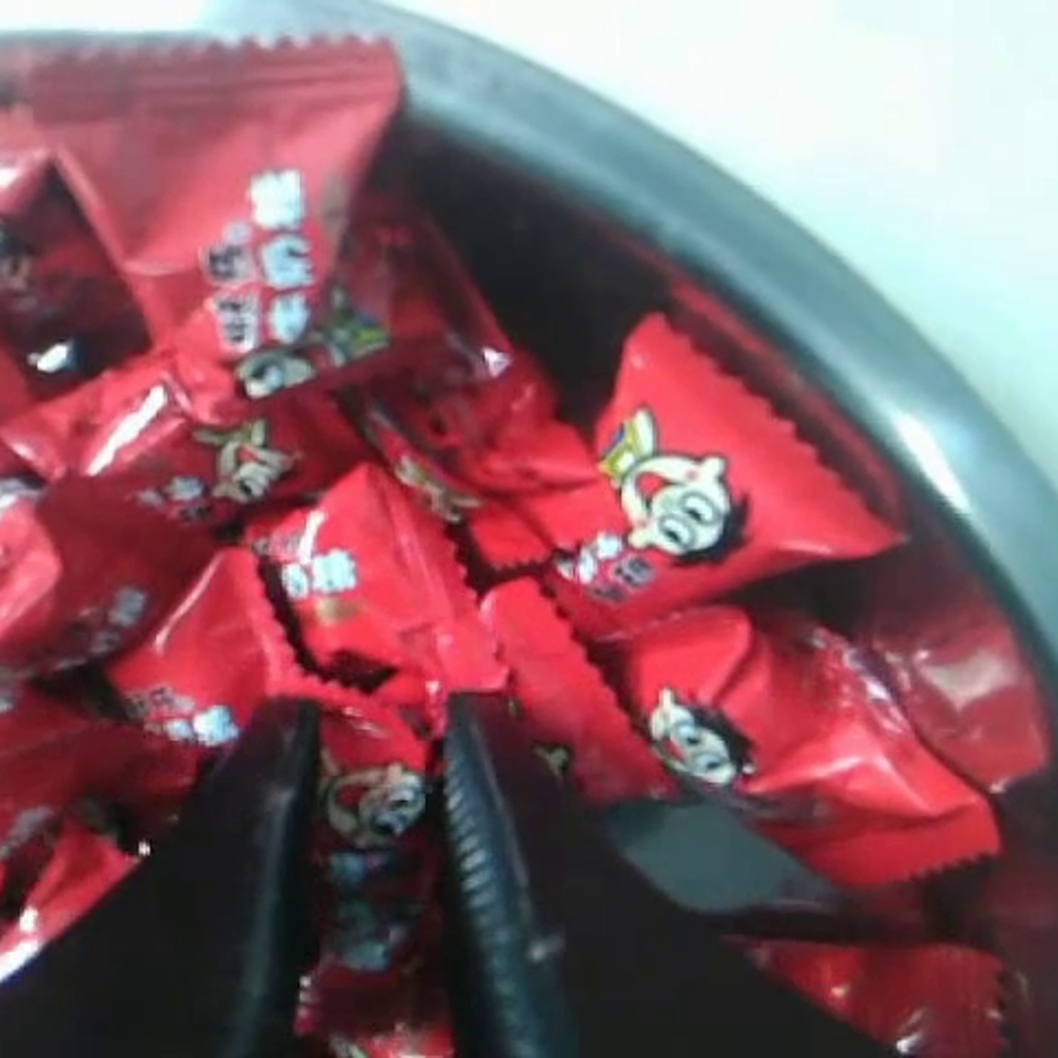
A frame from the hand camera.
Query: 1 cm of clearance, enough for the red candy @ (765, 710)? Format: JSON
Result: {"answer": false}
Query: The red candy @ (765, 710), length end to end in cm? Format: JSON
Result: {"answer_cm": 3.8}
